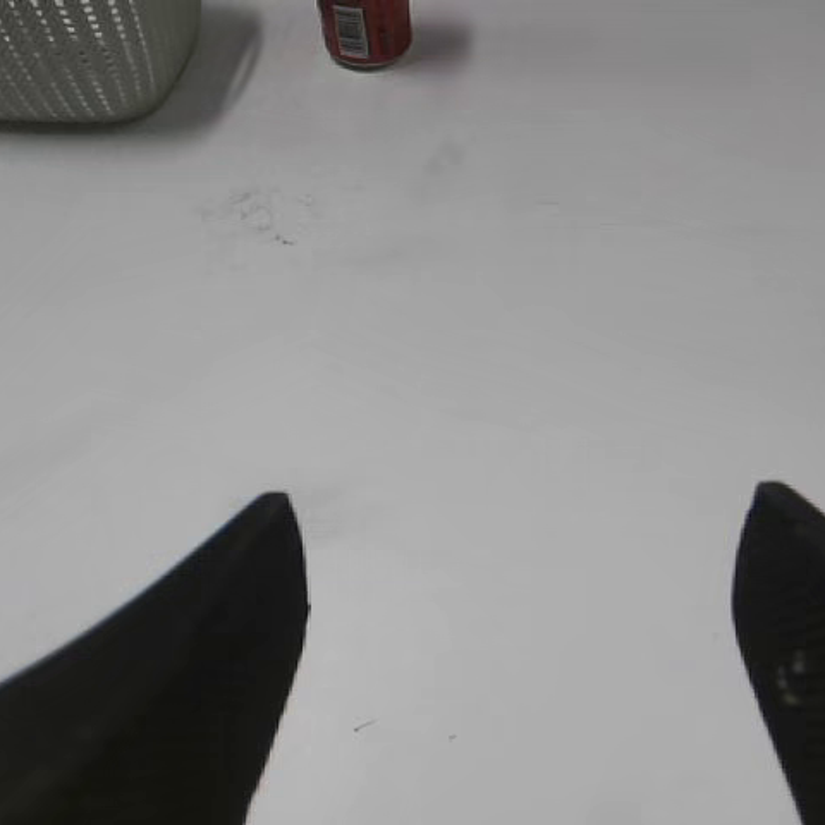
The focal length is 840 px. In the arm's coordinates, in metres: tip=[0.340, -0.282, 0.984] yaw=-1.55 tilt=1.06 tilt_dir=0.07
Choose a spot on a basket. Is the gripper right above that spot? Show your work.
Basket: at (76, 59)
Where the gripper would land: (571, 807)
Gap right in the picture: about -0.238 m
Gap up in the picture: about 0.347 m
Picture right, in the arm's axes = (cos(yaw), sin(yaw)) = (cos(-1.55), sin(-1.55)) = (0.021, -1.000)
Picture up, in the arm's axes = (-sin(yaw), cos(yaw)) = (1.000, 0.021)
Move = gap right * picture right + gap up * picture up = -0.238 * (0.021, -1.000) + 0.347 * (1.000, 0.021) = (0.342, 0.245) m
Goal = tip + move = (0.340, -0.282) + (0.342, 0.245) = (0.682, -0.037) m
Distance to move = sqrt(0.342^2 + 0.245^2) = 0.421 m
Lined up (within 0.02 m)? 0.421 >= 0.02, so no
